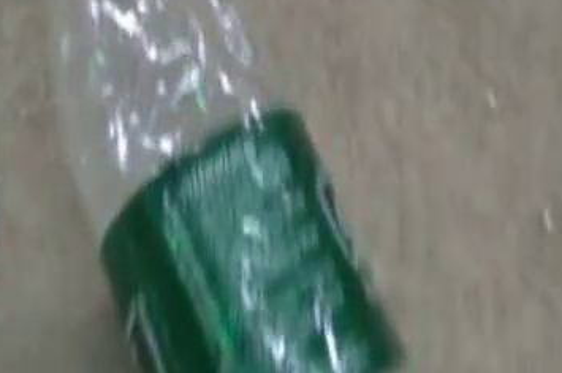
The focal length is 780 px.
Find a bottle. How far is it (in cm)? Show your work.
Position in the image: (268, 350)
Endpoints: (106, 273), (331, 188)
Apparent span = √((331 − 106)² + (273 − 188)²) = 241 px
True span ≈ 5.5 cm
Distance = focal length × true span / apparent span = 780 × 5.5 / 241 = 17.8 cm
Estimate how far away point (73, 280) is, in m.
0.211
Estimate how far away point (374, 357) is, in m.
0.172
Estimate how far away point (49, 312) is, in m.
0.206
